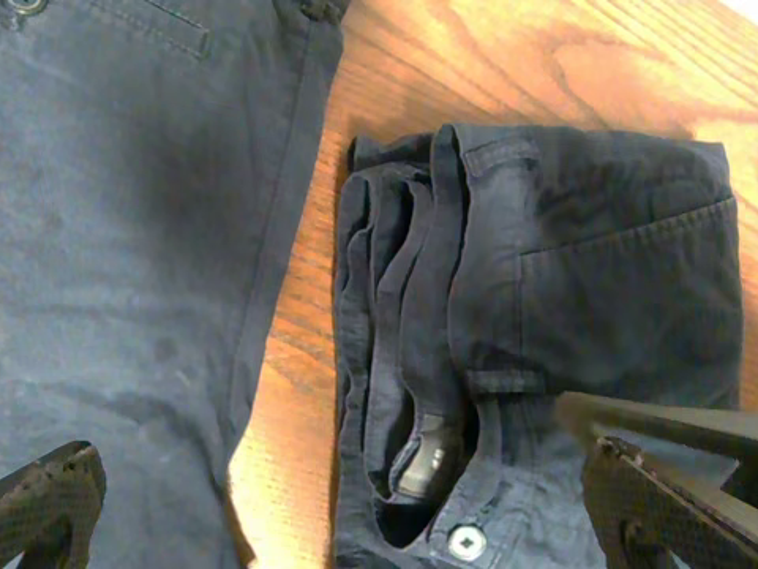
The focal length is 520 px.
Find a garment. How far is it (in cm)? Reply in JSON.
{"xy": [539, 278], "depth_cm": 25.1}
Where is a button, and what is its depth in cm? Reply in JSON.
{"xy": [469, 542], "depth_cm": 24.1}
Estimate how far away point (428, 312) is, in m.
0.254
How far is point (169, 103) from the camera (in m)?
0.217
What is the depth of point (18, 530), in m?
0.071
